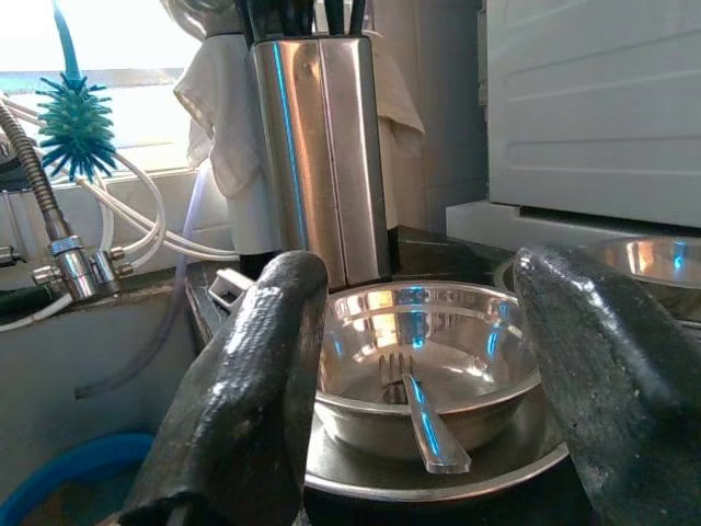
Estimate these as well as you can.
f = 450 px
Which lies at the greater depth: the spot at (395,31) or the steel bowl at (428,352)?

the spot at (395,31)

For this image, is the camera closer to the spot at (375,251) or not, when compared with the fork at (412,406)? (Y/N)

N

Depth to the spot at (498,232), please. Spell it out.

five hundred seventy millimetres

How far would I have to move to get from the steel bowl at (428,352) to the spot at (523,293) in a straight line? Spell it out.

one hundred sixty-eight millimetres

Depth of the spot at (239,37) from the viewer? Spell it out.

four hundred forty-one millimetres

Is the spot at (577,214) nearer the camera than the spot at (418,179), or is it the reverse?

the spot at (577,214)

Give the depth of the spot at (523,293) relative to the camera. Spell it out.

ninety-two millimetres

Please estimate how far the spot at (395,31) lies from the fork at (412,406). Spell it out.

five hundred ninety-eight millimetres

